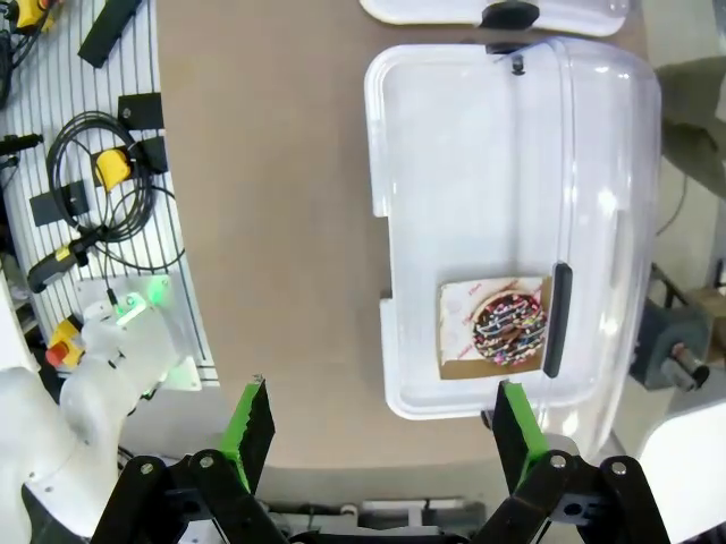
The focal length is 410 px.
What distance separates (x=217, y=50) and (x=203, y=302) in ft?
1.03

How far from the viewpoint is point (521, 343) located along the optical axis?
46.8cm

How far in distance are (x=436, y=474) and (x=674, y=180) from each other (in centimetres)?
164.7

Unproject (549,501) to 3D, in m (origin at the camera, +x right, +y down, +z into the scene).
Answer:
(0.041, 0.049, 0.076)

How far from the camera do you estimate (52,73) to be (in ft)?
1.70

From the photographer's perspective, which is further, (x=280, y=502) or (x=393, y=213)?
(x=280, y=502)

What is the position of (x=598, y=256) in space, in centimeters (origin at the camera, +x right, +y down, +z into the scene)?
(29.0, -3.0, 45.3)

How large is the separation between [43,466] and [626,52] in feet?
2.73

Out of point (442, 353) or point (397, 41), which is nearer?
point (397, 41)

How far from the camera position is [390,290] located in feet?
1.62

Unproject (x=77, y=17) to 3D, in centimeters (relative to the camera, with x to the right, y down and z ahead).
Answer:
(-49.9, -45.9, 48.1)

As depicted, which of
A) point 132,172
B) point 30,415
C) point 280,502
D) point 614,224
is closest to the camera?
point 30,415

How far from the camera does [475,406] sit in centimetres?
52.6

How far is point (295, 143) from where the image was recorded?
1.422 feet

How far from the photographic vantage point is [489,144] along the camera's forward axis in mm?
417

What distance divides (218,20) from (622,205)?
51.9cm

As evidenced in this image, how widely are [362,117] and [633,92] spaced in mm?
324

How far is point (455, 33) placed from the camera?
0.38m

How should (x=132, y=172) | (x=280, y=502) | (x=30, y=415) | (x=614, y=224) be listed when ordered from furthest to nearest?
1. (x=280, y=502)
2. (x=132, y=172)
3. (x=614, y=224)
4. (x=30, y=415)

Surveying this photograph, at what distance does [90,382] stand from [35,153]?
17.95 inches

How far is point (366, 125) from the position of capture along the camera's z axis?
42.3 centimetres

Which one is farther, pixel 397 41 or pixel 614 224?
pixel 614 224

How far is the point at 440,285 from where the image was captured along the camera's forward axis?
47.9cm
